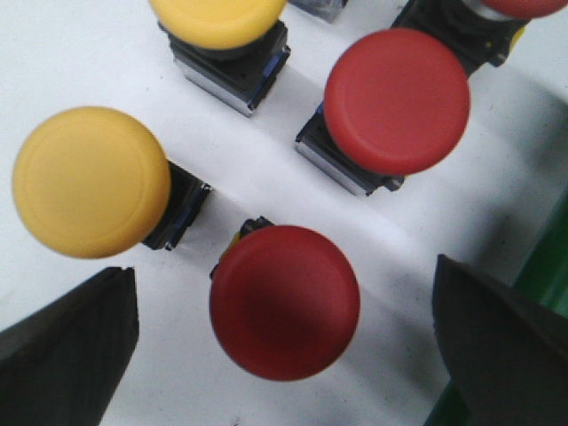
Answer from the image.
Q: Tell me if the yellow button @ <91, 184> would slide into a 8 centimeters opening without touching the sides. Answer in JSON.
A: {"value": true}
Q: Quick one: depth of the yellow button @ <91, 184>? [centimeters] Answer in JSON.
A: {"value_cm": 10.7}
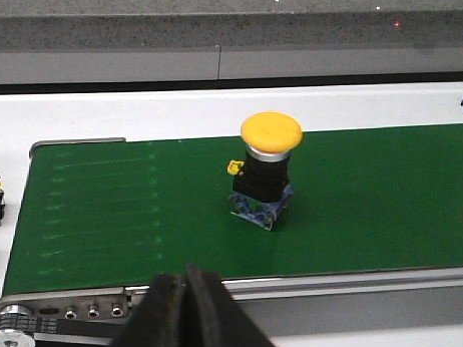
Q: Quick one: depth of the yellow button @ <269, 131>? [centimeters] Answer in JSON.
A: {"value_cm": 30.2}
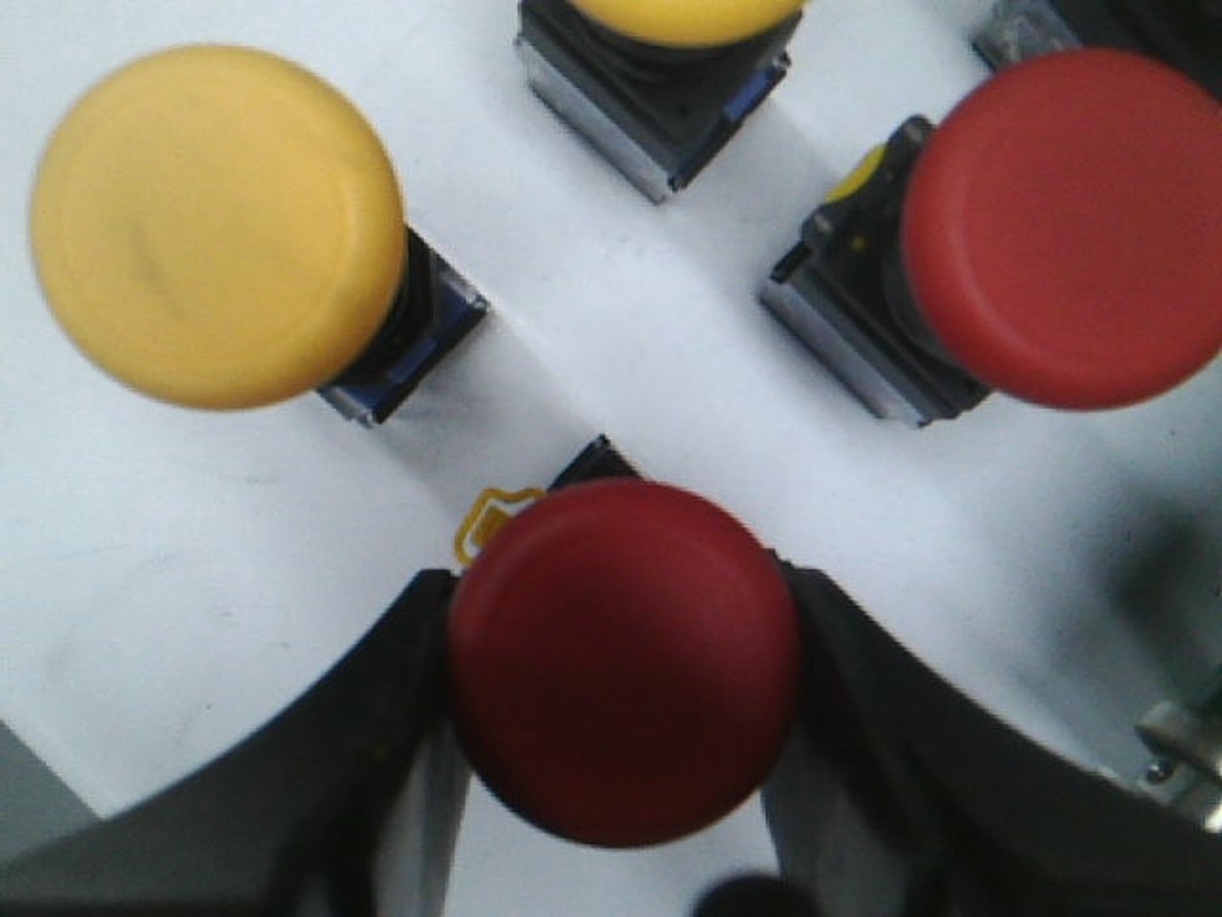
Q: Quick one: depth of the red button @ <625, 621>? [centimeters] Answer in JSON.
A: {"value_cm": 10.0}
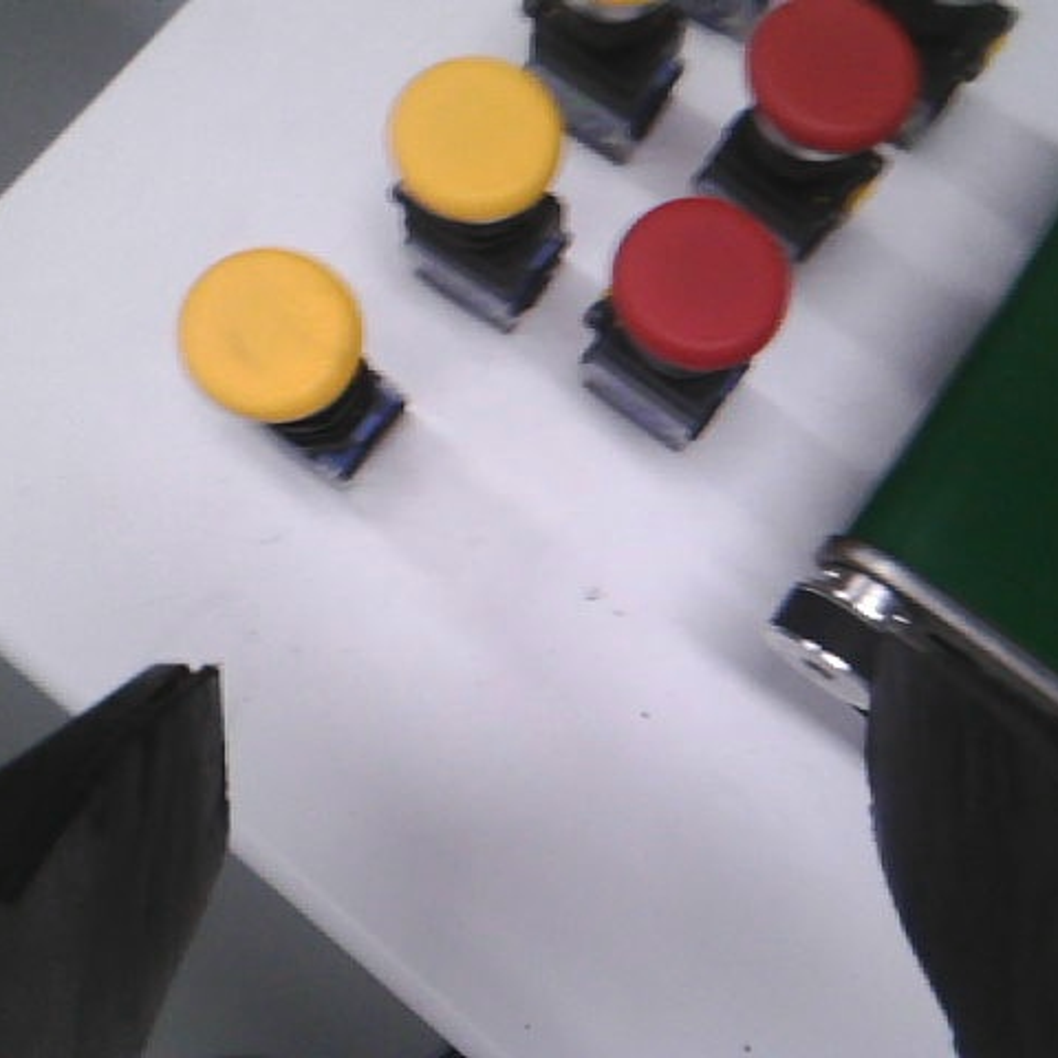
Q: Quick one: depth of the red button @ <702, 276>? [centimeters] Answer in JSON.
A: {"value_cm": 22.8}
